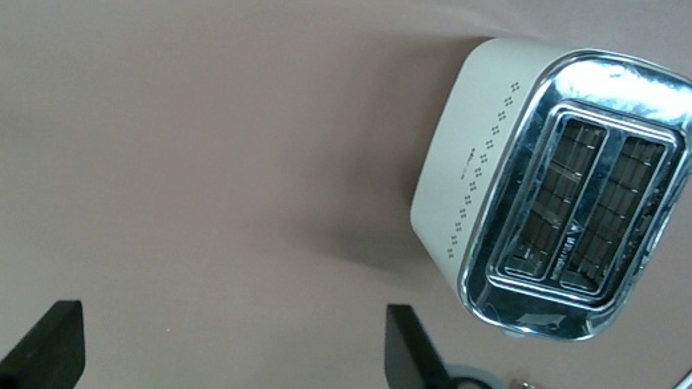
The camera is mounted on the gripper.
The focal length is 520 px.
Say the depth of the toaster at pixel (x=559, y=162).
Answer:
approx. 44.0 cm
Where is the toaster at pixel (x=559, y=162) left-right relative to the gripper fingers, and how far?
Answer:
right by 26.0 cm
